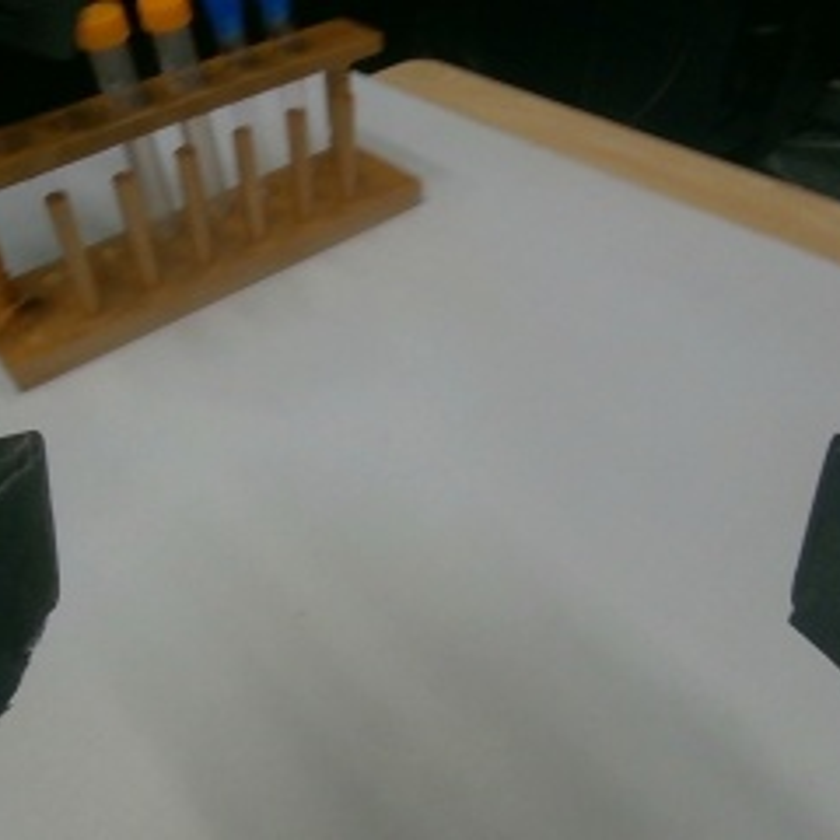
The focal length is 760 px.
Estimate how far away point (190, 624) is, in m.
0.250
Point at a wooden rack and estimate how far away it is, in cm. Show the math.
Pixel: (61, 313)
Edges: (138, 108), (203, 301)
Size in pixels = √((203 - 138)² + (301 - 108)²) = 204 px
Real size ≈ 8.9 cm
Distance from the camera = focal length × real size / size in pixels = 760 × 8.9 / 204 = 33.2 cm
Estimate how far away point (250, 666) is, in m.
0.239
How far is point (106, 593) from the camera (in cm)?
26.0
